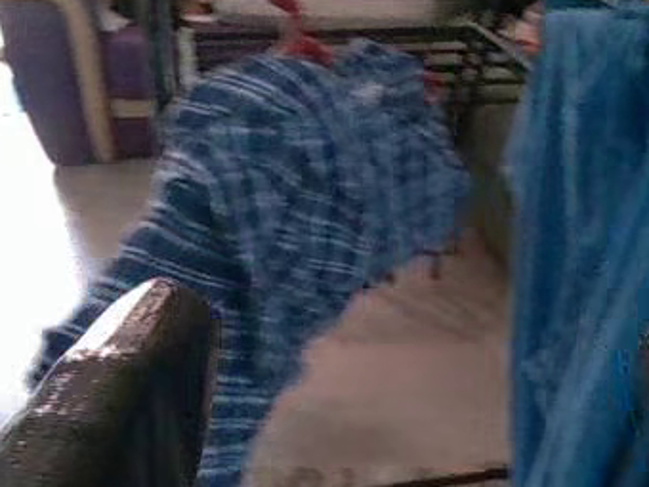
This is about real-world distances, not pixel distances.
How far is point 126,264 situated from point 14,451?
30.2 cm

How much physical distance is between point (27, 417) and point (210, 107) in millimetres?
316

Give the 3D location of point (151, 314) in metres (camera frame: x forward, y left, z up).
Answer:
(0.087, 0.019, -0.008)

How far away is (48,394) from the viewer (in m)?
0.071

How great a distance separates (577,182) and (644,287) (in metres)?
0.112

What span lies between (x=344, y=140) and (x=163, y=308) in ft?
1.021

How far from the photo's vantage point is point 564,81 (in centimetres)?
55.4

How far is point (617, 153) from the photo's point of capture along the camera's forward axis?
1.699 ft

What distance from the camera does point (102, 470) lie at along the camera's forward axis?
64 millimetres

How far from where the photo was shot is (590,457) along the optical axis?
0.519 m

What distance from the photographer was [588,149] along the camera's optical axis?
1.765 feet

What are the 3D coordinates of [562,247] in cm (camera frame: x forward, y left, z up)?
(59.3, -18.3, -0.3)

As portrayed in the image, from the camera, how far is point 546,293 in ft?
1.995

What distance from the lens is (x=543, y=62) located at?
0.587m

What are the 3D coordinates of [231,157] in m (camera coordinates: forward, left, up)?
(0.365, 0.043, 0.039)

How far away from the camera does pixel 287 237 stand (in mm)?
389
